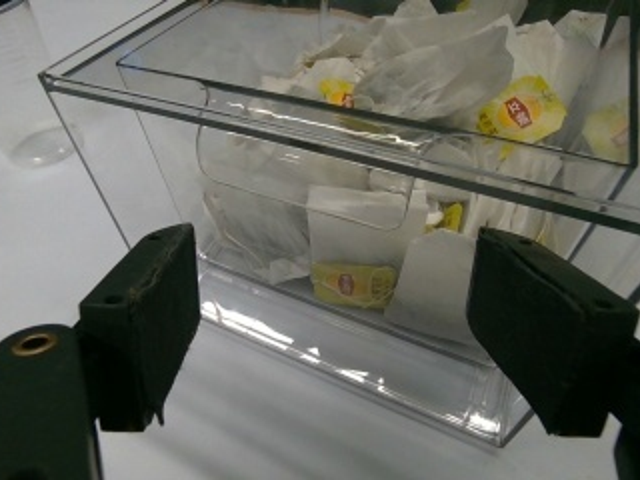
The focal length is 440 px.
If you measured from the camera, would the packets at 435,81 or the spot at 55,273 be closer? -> packets at 435,81
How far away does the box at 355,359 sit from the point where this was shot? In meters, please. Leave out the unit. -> 0.178
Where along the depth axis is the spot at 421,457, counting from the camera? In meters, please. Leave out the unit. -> 0.153
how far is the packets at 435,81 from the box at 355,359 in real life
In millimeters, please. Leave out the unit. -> 111
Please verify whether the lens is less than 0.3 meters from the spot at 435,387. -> yes
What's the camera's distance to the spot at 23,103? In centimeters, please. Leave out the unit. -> 24.4
